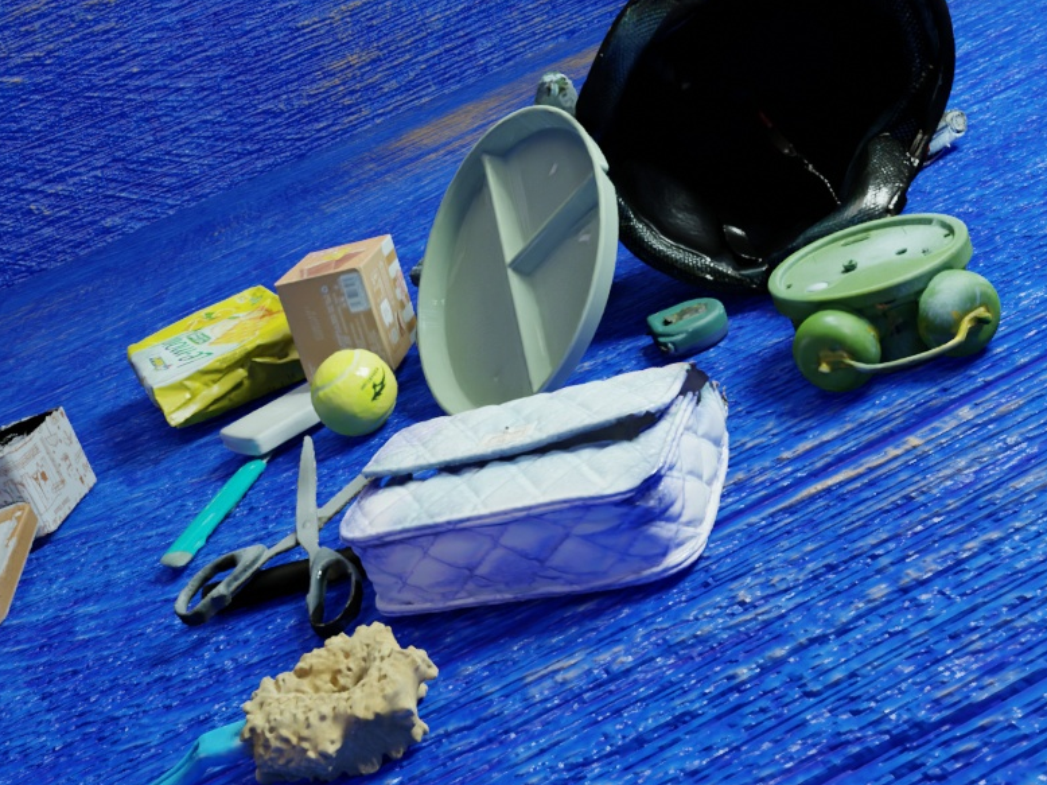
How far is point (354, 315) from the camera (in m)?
0.990
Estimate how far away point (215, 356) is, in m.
1.152
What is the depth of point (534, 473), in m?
0.618
